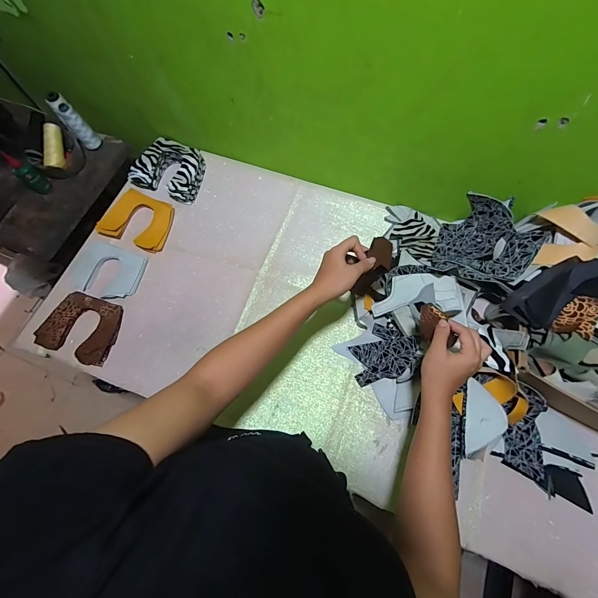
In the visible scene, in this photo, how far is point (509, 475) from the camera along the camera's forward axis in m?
0.521

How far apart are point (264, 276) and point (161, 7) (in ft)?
1.659

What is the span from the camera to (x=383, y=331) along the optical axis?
0.591m

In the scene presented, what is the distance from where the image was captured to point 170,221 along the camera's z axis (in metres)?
0.731

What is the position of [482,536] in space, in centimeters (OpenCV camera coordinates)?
(31.0, 40.0, 50.3)

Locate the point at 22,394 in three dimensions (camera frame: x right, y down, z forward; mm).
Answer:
(-1344, 466, 1451)

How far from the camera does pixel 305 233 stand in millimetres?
711

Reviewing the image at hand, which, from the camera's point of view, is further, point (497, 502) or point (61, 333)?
point (61, 333)

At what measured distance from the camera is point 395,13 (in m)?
0.386

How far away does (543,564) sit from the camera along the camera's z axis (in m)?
0.488

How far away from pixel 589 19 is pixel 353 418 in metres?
0.632

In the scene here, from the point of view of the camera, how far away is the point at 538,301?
0.482 m

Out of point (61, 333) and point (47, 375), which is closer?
point (61, 333)

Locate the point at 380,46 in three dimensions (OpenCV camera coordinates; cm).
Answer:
(11.6, -35.8, 42.3)

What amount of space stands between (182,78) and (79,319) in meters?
0.561

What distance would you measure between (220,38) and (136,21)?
191 mm

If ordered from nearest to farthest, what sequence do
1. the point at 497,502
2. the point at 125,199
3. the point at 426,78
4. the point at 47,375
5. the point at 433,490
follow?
1. the point at 433,490
2. the point at 426,78
3. the point at 497,502
4. the point at 125,199
5. the point at 47,375

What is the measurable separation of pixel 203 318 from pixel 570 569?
2.522 feet

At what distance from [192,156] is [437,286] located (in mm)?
649

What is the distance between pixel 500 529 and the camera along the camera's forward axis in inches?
19.94

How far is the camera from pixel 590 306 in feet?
1.506

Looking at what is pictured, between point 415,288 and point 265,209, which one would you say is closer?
point 415,288

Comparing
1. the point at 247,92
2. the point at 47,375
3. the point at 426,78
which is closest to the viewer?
the point at 426,78
